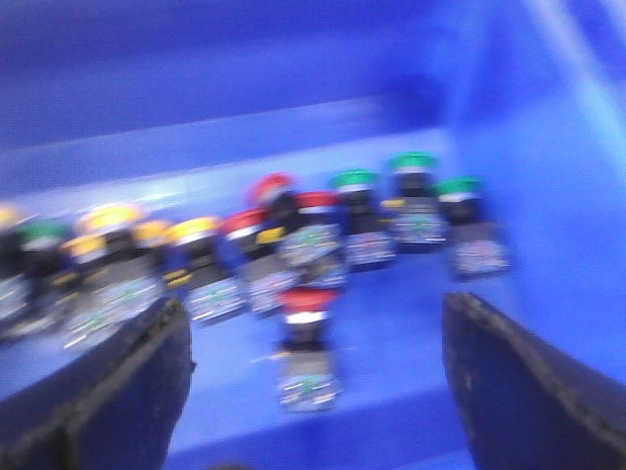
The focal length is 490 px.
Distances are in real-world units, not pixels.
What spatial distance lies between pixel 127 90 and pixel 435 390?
0.32m

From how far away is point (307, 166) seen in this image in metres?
0.42

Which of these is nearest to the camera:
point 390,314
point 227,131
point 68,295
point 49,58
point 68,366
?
point 68,366

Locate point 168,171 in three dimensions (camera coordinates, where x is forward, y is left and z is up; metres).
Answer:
(0.411, 0.120, 0.053)

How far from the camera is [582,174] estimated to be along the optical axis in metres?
0.29

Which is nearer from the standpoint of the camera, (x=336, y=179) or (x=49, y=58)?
(x=49, y=58)

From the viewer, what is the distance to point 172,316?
11.3 centimetres

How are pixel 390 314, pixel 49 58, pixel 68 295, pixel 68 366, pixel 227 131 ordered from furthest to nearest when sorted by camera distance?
pixel 227 131 > pixel 390 314 > pixel 68 295 > pixel 49 58 > pixel 68 366

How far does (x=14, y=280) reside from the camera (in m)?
0.31

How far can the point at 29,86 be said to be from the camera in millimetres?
342

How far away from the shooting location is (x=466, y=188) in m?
0.39

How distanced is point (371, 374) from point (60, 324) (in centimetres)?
22.0

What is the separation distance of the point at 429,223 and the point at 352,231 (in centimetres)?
6.0

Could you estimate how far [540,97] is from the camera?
1.010ft

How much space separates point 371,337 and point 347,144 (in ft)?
0.55

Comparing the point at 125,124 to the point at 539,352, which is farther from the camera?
the point at 125,124

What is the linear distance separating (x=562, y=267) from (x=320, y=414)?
0.19 m

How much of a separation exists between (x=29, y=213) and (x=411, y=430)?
0.33 meters

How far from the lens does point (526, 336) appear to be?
0.300ft

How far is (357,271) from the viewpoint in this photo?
0.39 metres

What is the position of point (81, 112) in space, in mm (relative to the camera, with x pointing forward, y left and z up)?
(381, 178, 94)

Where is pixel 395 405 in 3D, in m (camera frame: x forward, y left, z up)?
(0.362, -0.059, -0.122)

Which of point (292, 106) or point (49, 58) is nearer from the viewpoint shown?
point (49, 58)
